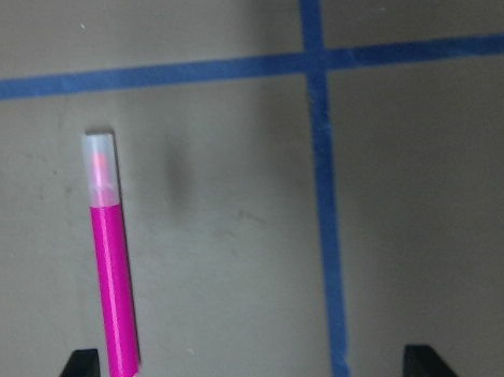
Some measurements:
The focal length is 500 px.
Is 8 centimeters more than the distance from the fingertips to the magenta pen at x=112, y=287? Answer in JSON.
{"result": false}

